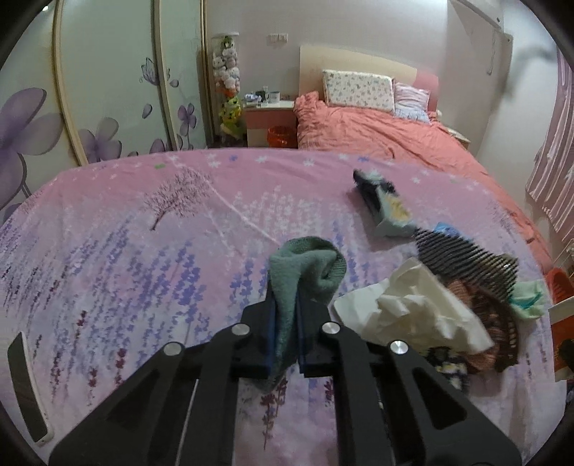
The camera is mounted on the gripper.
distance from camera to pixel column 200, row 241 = 0.7 ft
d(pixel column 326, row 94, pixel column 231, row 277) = 6.0 ft
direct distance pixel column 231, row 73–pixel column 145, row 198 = 5.9 ft
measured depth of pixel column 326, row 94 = 5.0 ft
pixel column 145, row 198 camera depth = 0.9 ft
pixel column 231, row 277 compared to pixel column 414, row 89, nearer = pixel column 231, row 277
